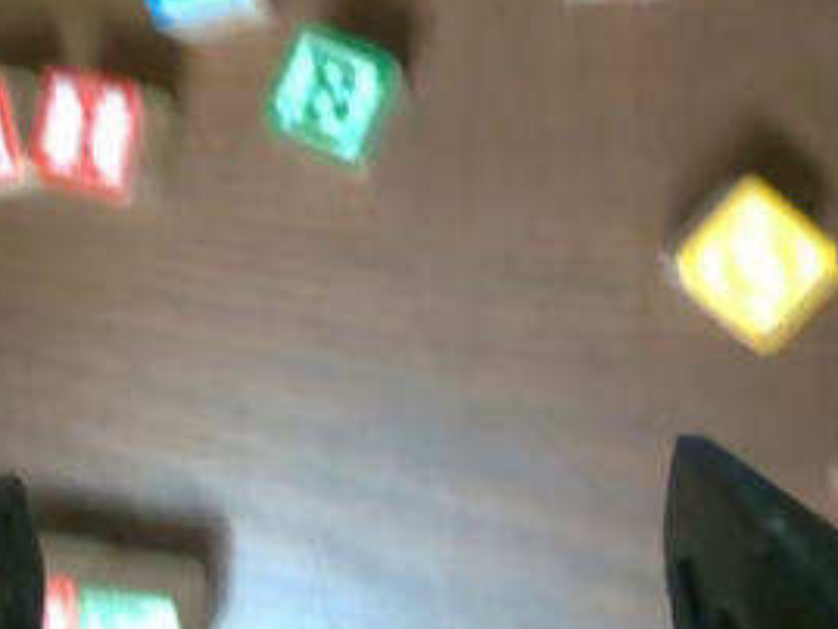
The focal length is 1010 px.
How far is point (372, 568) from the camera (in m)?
0.30
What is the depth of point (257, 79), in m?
0.31
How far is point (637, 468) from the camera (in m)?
0.29
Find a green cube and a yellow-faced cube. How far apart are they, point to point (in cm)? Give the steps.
Green cube: pixel (334, 98), depth ≈ 27.7 cm
Yellow-faced cube: pixel (755, 256), depth ≈ 25.6 cm
Gap in the image plane ≈ 11.4 cm
Depth gap = 27.7 − 25.6 = 2.1 cm
Total distance = √(gap in the image plane² + depth gap²) = √(11.4² + 2.1²) = 11.6 cm
